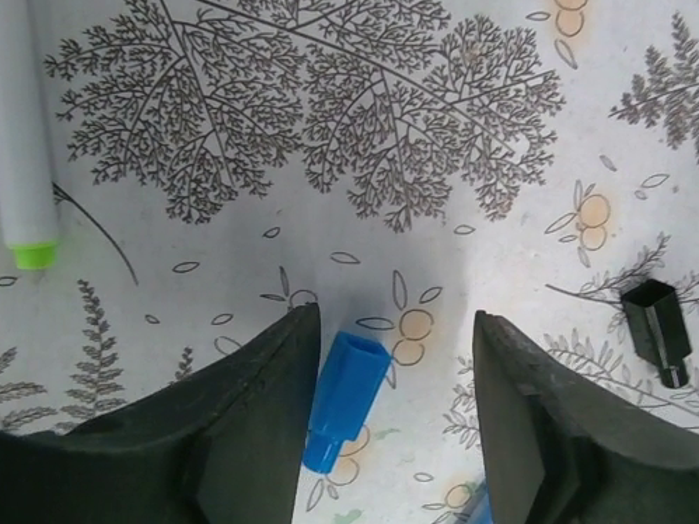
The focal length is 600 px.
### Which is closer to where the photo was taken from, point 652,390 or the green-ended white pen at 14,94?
the green-ended white pen at 14,94

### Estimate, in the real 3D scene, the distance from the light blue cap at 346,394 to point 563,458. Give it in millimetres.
90 mm

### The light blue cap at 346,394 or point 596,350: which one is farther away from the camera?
point 596,350

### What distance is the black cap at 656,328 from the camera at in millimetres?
169 mm

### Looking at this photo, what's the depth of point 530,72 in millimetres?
152 mm

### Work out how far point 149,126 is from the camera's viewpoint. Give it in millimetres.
135 mm

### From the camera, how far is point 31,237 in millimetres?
127 mm

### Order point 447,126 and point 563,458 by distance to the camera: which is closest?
point 563,458

